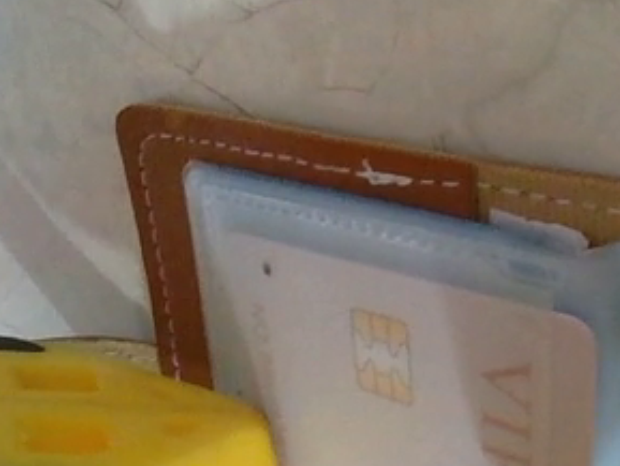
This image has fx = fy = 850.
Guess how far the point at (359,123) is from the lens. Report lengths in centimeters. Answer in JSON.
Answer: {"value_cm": 10.3}
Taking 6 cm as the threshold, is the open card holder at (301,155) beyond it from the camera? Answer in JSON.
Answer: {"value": true}
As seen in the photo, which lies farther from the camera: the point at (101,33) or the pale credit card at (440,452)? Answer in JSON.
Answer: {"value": "point at (101,33)"}
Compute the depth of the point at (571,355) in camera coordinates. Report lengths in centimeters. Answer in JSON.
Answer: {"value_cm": 8.0}
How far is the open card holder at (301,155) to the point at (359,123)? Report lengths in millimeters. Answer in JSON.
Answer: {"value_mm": 8}
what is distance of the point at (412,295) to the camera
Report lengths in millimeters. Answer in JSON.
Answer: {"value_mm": 93}
